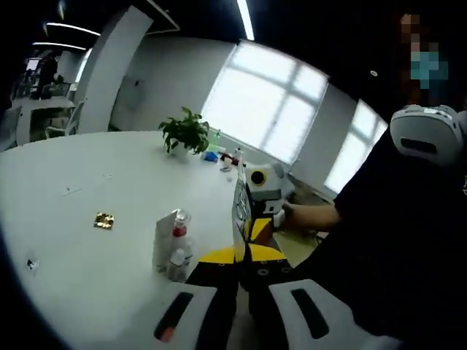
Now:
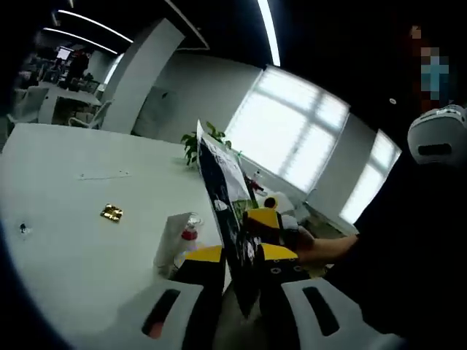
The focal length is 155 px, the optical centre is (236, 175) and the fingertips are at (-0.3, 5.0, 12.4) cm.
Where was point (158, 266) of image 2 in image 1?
[157, 266]
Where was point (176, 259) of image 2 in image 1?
[173, 257]
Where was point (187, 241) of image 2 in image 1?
[178, 238]
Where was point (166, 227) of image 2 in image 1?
[156, 228]
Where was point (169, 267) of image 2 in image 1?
[166, 264]
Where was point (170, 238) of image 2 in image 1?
[163, 239]
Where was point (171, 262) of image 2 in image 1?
[168, 260]
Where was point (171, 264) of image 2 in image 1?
[168, 262]
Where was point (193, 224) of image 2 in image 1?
[180, 221]
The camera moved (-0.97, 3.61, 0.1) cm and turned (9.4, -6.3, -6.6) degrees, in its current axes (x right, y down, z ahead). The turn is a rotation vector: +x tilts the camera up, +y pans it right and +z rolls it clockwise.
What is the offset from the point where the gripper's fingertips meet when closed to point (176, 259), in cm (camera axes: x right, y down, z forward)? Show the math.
Same point in image 1: (173, 257)
Lens distortion: significant, but it mostly cancels in the depth
Corrected for the turn = (173, 257) rotated by (-9.4, 6.3, 6.6) degrees = (176, 281)
Shift in y = 281 - 259 = 22 px
Pixels from centre = 281 - 175 = 106 px
Depth = (focal length * move down - pixels from centre * move ahead) / shift = (155 * 3.61 - 106 * 0.1) / 22 = (559.55 - 10.6) / 22 = 548.95 / 22 = 25.0 cm
Right of the camera ~ -11.5 cm
Down from the camera ~ 16.2 cm
From the fingertips = (right, down, depth) - fingertips = (-11.5, 16.2, 25.0) - (-0.3, 5.0, 12.4) = (-11.2, 11.2, 12.6) cm
Between the fingers? no
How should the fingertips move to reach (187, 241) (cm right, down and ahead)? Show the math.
Same point in image 1: (178, 238)
Lens distortion: significant, but it mostly cancels in the depth
Corrected for the turn = (178, 238) rotated by (-9.4, 6.3, 6.6) degrees = (184, 260)
Shift in y = 260 - 241 = 19 px
Pixels from centre = 260 - 175 = 85 px
Depth = (focal length * move down - pixels from centre * move ahead) / shift = (155 * 3.61 - 85 * 0.1) / 19 = (559.55 - 8.5) / 19 = 551.05 / 19 = 29.0 cm
Right of the camera ~ -10.4 cm
Down from the camera ~ 14.0 cm
From the fingertips = (right, down, depth) - fingertips = (-10.4, 14.0, 29.0) - (-0.3, 5.0, 12.4) = (-10.1, 9.0, 16.6) cm
Between the fingers? no
